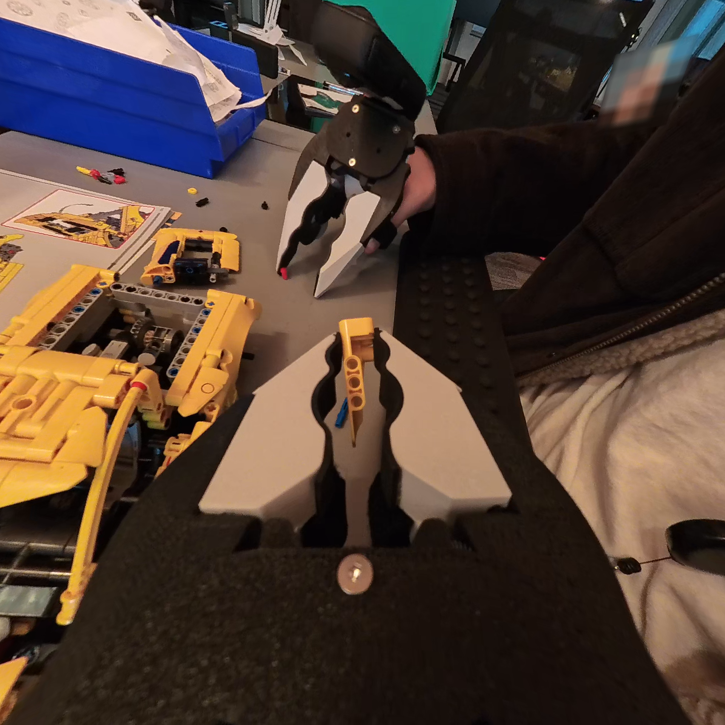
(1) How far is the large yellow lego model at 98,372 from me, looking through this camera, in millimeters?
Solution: Around 129 millimeters.
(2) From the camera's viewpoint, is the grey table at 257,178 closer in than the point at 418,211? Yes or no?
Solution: No
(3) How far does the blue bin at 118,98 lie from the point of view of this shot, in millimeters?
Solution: Approximately 319 millimeters.
